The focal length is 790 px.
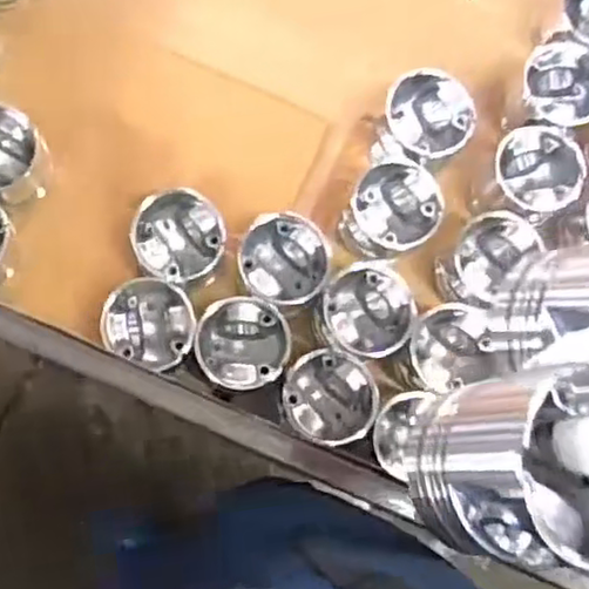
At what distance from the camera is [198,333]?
2.582 ft

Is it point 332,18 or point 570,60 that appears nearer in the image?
point 570,60

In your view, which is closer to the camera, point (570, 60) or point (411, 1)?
point (570, 60)

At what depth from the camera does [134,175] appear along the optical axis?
89.2 cm

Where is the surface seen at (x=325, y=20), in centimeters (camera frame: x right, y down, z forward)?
(3.6, -33.4, 99.3)

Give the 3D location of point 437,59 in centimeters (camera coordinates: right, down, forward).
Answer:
(16.7, -27.8, 97.2)

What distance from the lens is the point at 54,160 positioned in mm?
870

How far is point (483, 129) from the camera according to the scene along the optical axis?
3.088ft

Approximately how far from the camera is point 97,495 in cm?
126.9

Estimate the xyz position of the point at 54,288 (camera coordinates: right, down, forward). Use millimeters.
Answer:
(-262, -6, 842)

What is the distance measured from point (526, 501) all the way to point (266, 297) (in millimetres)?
466

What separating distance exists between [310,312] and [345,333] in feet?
0.213

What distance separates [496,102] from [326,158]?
0.713 feet

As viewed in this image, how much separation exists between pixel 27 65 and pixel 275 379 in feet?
1.497

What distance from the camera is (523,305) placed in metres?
0.448

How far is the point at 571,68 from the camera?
0.896 m

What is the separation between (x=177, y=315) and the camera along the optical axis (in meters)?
0.776

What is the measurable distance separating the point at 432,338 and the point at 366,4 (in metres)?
0.428

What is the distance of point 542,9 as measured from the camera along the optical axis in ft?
3.172

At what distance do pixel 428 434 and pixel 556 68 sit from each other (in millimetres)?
618
